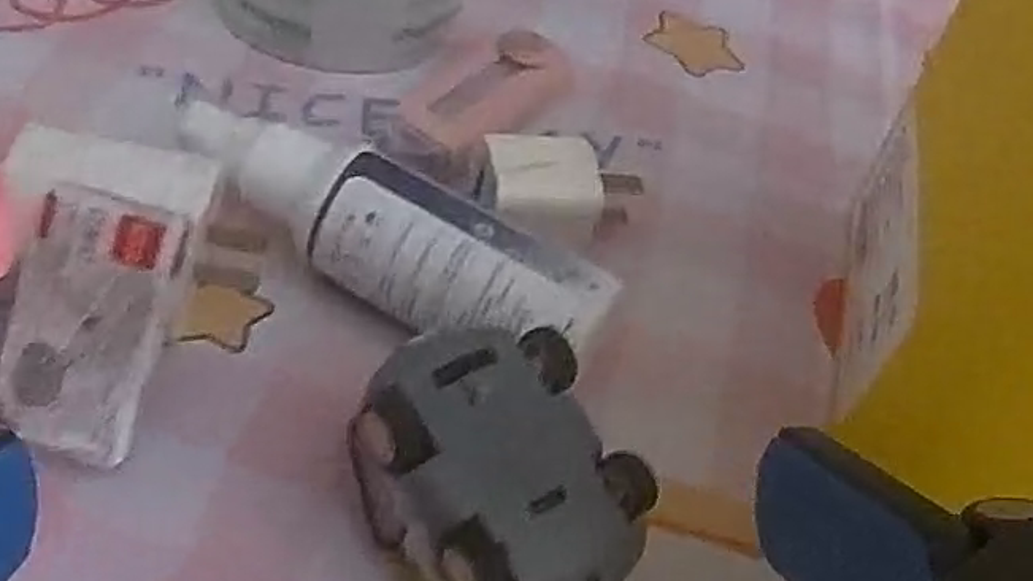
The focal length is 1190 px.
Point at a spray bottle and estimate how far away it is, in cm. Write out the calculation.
Pixel: (430, 246)
Edges: (351, 297), (414, 172)
Apparent size = sqrt((414 - 351)^2 + (297 - 172)^2) = 140 px
True size ≈ 3.4 cm
Depth = focal length * true size / apparent size = 1190 * 3.4 / 140 = 28.9 cm
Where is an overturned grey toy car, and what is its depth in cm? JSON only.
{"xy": [502, 477], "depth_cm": 21.5}
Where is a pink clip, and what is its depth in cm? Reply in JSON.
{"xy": [478, 88], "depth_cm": 35.9}
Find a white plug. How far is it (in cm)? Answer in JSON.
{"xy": [557, 183], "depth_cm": 30.2}
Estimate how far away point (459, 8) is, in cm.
37.7
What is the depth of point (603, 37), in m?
0.393
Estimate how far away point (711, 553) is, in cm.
25.3
